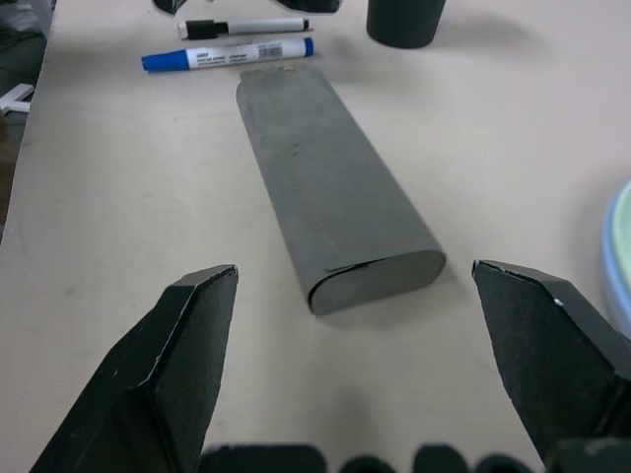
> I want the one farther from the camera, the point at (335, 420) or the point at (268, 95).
point at (268, 95)
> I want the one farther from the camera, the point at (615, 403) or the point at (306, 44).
point at (306, 44)
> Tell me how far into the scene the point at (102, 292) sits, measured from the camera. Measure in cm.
15.4
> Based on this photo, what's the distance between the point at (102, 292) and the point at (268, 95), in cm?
13.2
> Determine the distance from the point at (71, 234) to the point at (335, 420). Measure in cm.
13.8
